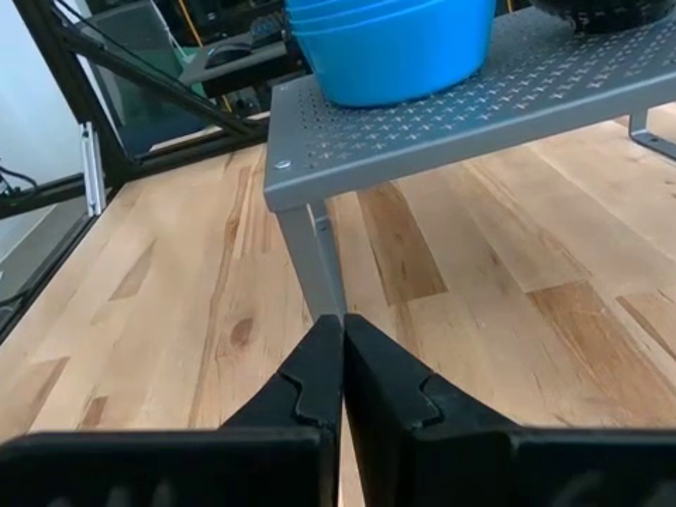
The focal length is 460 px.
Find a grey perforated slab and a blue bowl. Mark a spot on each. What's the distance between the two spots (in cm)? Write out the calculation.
Grey perforated slab: pixel (561, 79), depth: about 21.8 cm
Blue bowl: pixel (385, 61), depth: about 21.9 cm
Offset in the image plane: about 8.5 cm
Depth offset = 21.9 - 21.8 = 0.1 cm
Total distance = sqrt(offset in the image plane^2 + depth offset^2) = sqrt(8.5^2 + 0.1^2) = 8.5 cm
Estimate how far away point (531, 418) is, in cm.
22.6
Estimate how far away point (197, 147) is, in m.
0.757
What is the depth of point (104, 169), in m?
0.739
